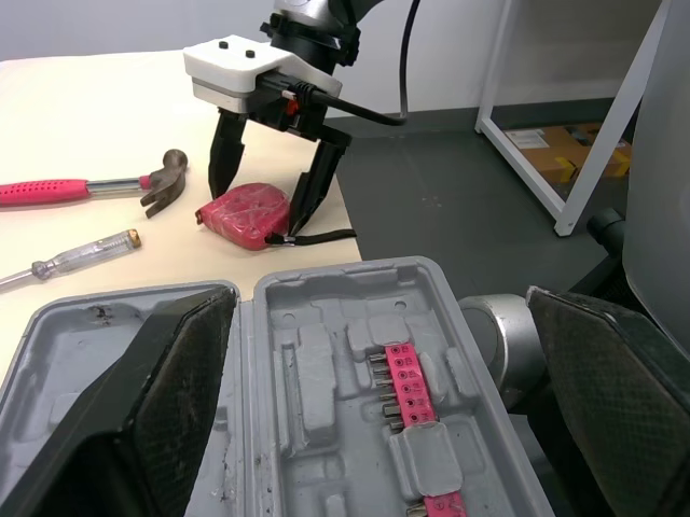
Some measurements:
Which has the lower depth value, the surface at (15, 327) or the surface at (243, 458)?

The surface at (243, 458).

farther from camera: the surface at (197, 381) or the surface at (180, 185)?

The surface at (180, 185).

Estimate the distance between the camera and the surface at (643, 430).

6.4cm.

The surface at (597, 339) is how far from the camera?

7.6cm.

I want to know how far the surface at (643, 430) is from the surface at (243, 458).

17.9cm.

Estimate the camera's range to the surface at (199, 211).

32.2cm.

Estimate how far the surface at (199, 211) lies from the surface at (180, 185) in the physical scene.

5.3cm.

